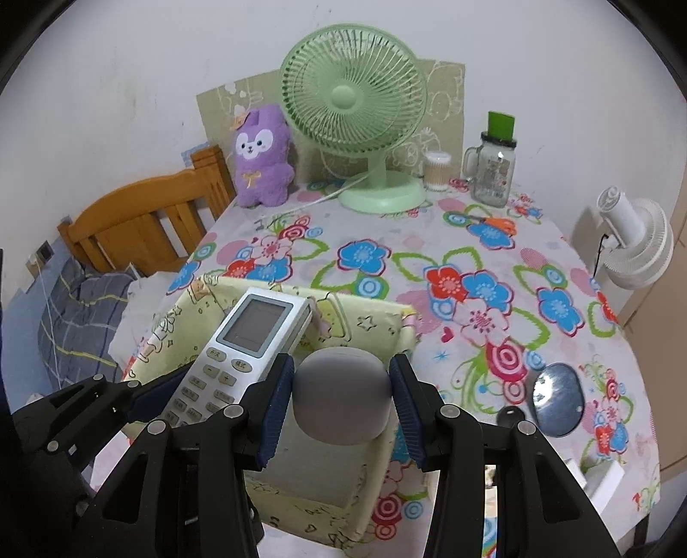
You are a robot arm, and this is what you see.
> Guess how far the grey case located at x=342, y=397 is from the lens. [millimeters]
~107 millimeters
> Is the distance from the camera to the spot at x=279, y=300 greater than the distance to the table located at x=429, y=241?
no
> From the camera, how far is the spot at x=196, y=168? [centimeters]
~51.3 centimeters
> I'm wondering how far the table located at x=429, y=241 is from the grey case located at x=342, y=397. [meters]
~0.326 meters
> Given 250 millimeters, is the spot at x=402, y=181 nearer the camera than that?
no
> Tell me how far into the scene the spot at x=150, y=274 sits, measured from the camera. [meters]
~0.791 meters
